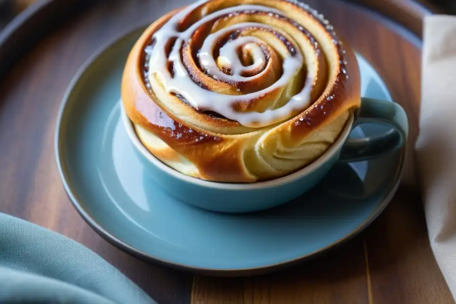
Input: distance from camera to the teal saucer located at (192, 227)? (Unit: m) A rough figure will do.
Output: Approx. 0.36 metres
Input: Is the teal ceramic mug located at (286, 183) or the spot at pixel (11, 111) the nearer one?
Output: The teal ceramic mug located at (286, 183)
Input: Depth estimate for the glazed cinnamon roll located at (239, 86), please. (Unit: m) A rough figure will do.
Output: Approx. 0.35 metres
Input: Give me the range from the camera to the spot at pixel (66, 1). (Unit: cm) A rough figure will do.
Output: Approx. 48 centimetres
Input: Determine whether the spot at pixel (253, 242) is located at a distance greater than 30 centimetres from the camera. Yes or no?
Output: Yes
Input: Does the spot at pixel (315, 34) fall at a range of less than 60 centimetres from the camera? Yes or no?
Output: Yes
